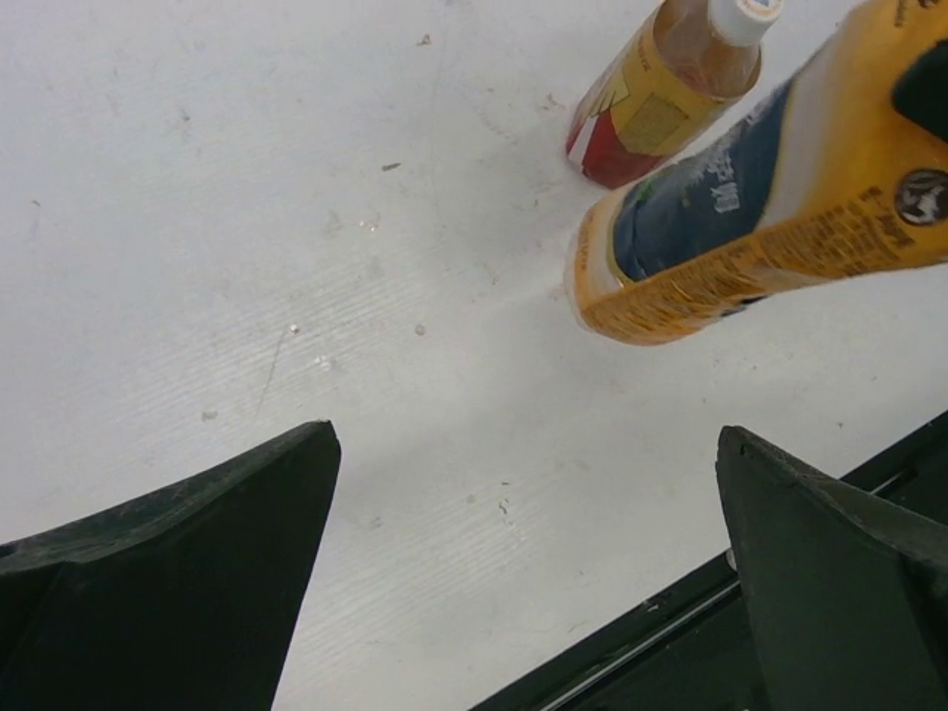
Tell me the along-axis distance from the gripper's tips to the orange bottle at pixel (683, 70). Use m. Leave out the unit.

0.241

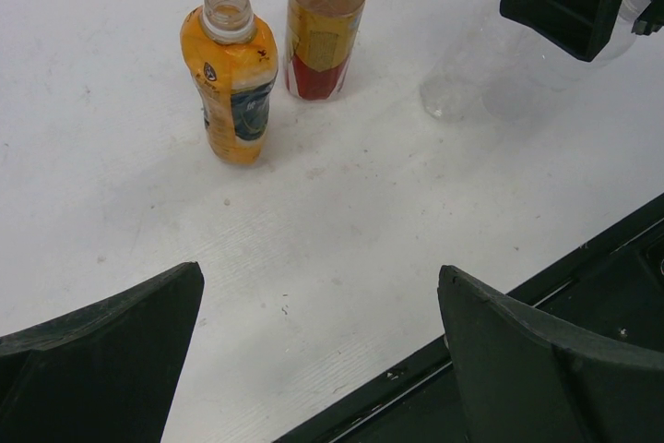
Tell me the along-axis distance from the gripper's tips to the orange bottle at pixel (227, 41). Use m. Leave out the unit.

0.165

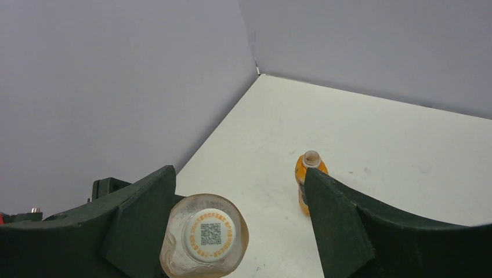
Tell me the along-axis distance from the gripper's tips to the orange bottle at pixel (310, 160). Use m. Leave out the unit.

0.173

